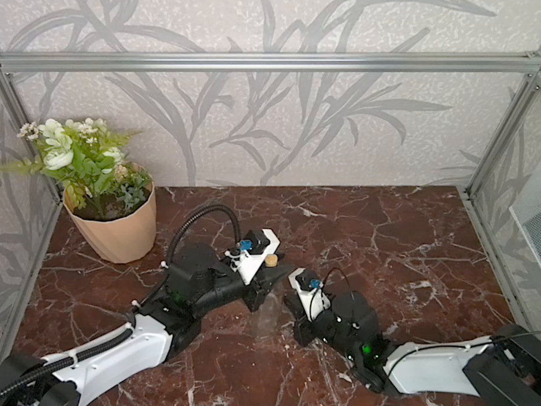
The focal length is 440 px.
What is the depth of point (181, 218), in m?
1.17
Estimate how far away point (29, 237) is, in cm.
115.0
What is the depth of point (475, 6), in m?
0.89
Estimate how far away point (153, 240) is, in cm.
111.5
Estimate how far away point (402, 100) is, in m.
1.06
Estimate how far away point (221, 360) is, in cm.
91.9
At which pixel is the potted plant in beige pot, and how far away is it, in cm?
(109, 198), 98.5 cm
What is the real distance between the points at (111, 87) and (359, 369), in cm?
81.6
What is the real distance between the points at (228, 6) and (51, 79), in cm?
44.2
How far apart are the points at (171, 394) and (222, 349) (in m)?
0.14
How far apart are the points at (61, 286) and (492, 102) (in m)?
1.13
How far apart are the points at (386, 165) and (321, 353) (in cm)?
57.4
